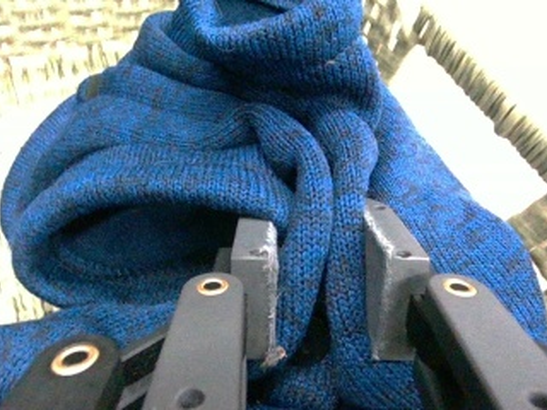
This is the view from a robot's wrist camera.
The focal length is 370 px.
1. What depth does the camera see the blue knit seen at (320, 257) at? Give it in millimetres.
87 mm.
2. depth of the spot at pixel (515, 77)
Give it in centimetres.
I'd say 33.1 cm.
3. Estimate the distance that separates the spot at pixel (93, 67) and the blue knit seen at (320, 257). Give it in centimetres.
I'd say 22.3 cm.
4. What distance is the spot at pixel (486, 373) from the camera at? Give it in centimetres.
The depth is 5.1 cm.
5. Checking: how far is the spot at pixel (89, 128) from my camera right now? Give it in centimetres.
Roughly 10.7 cm.
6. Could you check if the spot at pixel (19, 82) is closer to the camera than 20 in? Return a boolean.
True
